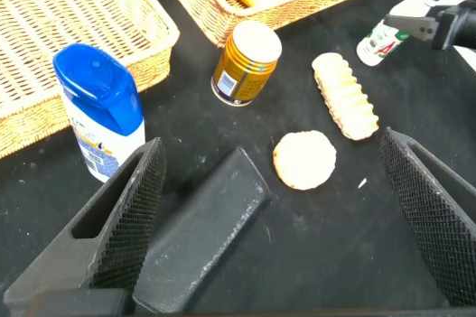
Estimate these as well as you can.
[request] If the fingers spread to 3 inches, is the blue cap at (97, 81) too wide for them?
A. No B. Yes
[reply] A
[request] Is it left or right that the blue-capped bottle needs to move in order to be horizontally centred in the image?
A. right B. left
[reply] A
[request] Does the blue cap at (97, 81) need to be pushed right or left to be horizontally centred in the photo?
A. left B. right
[reply] B
